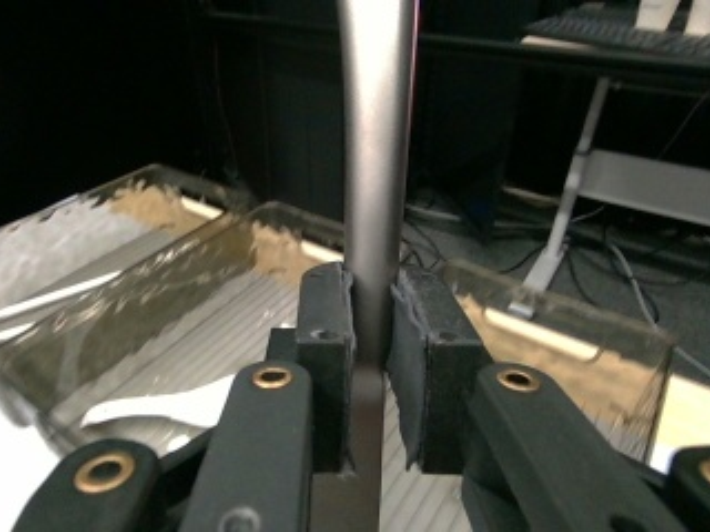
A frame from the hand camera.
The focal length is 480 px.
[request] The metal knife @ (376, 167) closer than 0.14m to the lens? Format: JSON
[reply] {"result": true}
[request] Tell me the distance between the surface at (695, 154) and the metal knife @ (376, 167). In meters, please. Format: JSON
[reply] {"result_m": 1.66}
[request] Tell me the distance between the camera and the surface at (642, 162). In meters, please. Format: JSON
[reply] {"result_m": 1.38}
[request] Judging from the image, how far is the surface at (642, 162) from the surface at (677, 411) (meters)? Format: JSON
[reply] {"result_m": 1.22}
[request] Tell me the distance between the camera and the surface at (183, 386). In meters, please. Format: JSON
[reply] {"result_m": 0.37}
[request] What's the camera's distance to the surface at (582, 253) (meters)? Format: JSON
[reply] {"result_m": 1.59}
